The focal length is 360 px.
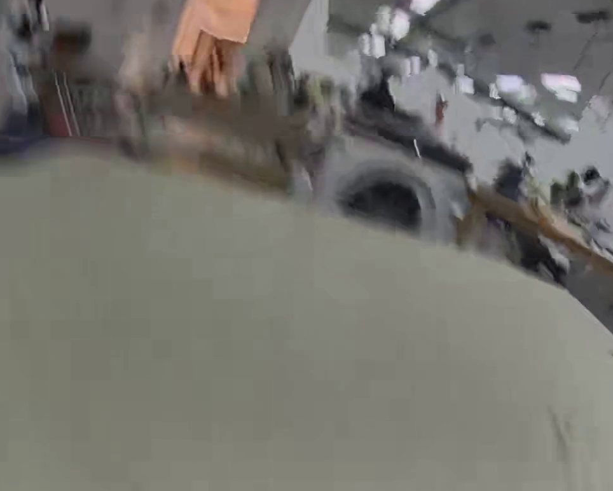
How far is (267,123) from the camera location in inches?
58.71

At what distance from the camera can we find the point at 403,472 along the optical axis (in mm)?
275

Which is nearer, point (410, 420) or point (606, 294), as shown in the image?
point (410, 420)

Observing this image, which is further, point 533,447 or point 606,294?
point 606,294

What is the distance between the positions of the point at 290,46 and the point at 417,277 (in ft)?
19.513

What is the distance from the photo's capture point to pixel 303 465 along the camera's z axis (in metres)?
0.265

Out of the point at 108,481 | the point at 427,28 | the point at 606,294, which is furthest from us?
the point at 427,28

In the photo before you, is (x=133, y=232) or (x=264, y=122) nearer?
(x=133, y=232)

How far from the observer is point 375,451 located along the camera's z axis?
0.293 meters

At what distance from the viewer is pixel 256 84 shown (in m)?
1.559

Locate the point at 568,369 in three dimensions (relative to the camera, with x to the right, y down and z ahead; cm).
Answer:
(49.7, 21.8, 53.3)

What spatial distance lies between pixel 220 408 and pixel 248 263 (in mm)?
294

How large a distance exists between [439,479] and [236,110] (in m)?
1.454

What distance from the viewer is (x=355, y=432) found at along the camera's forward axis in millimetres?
312

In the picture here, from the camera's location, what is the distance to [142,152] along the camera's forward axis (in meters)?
1.693

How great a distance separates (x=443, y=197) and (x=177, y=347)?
4.451 feet

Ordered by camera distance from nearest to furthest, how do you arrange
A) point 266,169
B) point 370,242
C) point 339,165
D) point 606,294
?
point 370,242 → point 339,165 → point 266,169 → point 606,294

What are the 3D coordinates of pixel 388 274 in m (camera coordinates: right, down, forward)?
(0.158, 0.055, 0.695)

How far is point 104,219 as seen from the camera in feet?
1.915

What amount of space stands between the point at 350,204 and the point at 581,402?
1205 millimetres

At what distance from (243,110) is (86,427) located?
137.4cm

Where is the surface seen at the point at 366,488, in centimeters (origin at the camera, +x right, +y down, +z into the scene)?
(4.3, 20.2, 25.3)

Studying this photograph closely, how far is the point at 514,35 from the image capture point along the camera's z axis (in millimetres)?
6760
